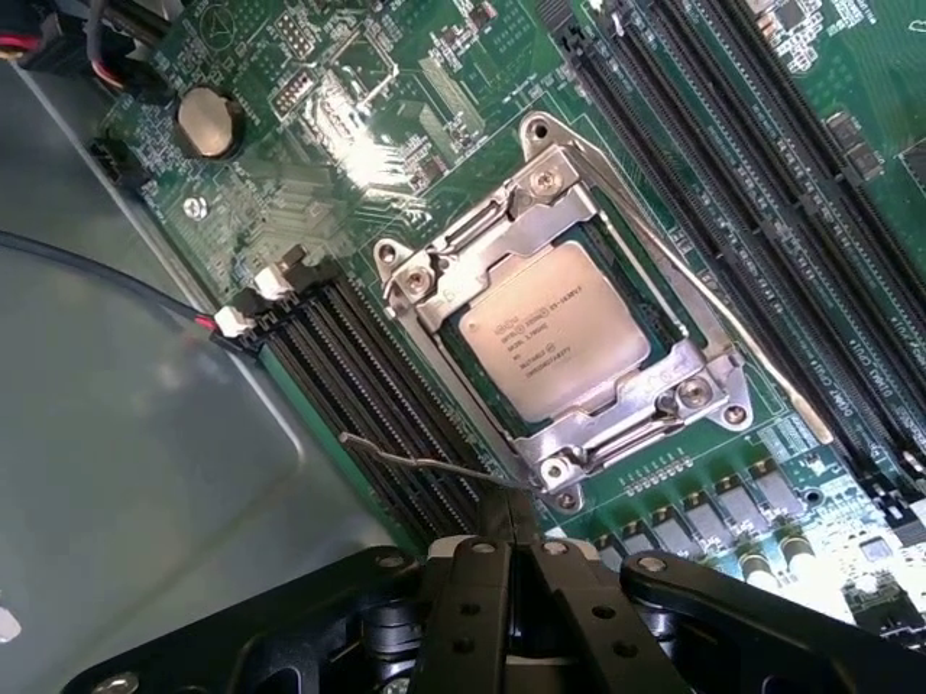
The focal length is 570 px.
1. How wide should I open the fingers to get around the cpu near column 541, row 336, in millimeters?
approx. 43 millimeters
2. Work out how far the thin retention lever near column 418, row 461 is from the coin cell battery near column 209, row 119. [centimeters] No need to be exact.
approx. 13 centimeters
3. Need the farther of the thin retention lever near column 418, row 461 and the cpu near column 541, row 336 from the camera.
the thin retention lever
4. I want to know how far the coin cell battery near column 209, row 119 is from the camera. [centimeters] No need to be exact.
approx. 17 centimeters
